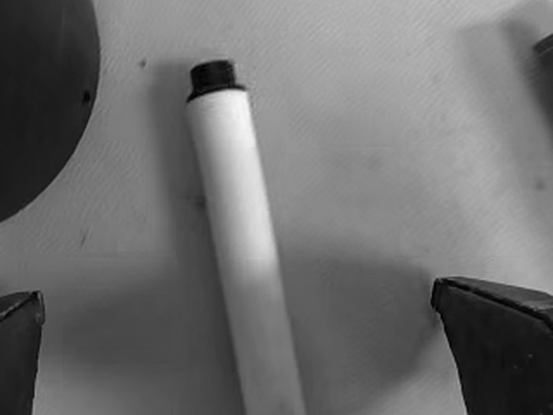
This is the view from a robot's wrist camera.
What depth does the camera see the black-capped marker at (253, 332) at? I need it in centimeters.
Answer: 10.9 cm
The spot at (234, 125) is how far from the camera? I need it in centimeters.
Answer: 11.2 cm
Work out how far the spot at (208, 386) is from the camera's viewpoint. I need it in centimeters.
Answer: 11.6 cm
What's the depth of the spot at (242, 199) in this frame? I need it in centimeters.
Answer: 11.1 cm
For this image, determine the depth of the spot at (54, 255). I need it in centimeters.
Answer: 11.8 cm
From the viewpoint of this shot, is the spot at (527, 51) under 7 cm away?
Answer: no
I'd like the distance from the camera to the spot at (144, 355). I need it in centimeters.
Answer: 11.6 cm
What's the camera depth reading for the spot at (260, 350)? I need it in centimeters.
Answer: 10.9 cm
